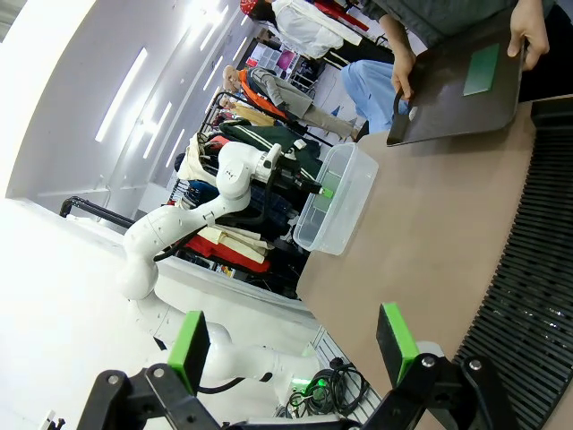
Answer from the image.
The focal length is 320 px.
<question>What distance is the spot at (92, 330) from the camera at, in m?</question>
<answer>1.48</answer>
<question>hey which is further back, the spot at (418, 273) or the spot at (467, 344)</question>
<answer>spot at (418, 273)</answer>
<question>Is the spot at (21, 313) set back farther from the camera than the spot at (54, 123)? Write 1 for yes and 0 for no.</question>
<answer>0</answer>
